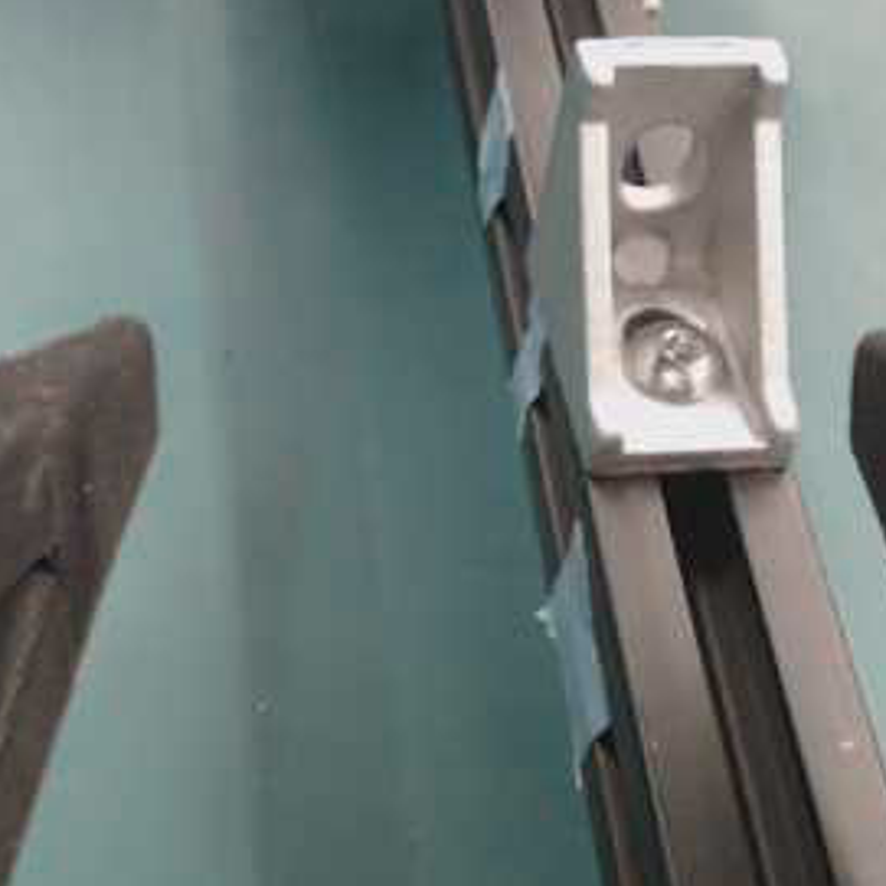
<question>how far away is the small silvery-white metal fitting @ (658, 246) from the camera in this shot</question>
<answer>It's 19.4 cm away.</answer>
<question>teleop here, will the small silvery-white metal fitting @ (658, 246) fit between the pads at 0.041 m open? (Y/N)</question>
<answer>Y</answer>
